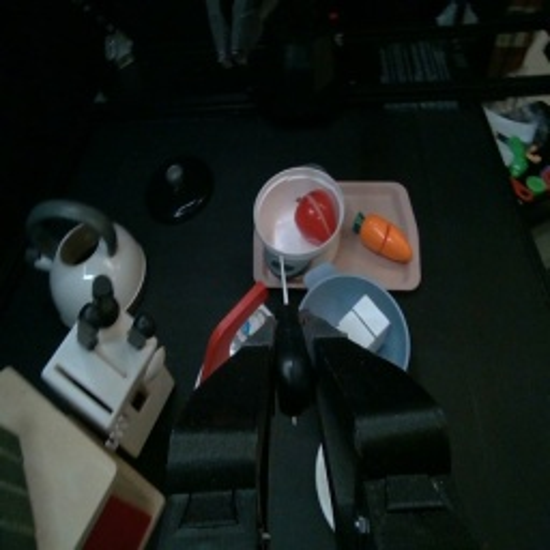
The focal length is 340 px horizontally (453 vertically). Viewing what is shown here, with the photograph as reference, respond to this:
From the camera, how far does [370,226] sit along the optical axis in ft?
1.47

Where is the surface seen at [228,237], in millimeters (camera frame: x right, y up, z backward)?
(-70, 45, -497)

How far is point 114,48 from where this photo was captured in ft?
2.53

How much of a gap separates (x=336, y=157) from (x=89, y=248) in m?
0.39

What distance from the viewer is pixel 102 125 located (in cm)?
65.9

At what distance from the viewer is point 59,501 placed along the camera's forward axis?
24.4cm

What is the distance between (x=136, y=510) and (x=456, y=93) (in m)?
0.68

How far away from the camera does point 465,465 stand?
1.100ft

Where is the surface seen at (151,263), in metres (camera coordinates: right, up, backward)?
(-0.181, 0.016, -0.488)

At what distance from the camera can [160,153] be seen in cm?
60.1

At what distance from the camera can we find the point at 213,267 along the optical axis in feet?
1.55

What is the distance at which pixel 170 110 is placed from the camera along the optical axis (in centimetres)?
64.9

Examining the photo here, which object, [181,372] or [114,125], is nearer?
[181,372]

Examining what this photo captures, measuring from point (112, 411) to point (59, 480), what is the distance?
0.162ft

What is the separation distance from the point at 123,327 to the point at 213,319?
152 mm

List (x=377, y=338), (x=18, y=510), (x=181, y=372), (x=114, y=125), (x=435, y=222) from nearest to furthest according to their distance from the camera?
(x=18, y=510), (x=377, y=338), (x=181, y=372), (x=435, y=222), (x=114, y=125)

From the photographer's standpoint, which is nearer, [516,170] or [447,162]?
[447,162]
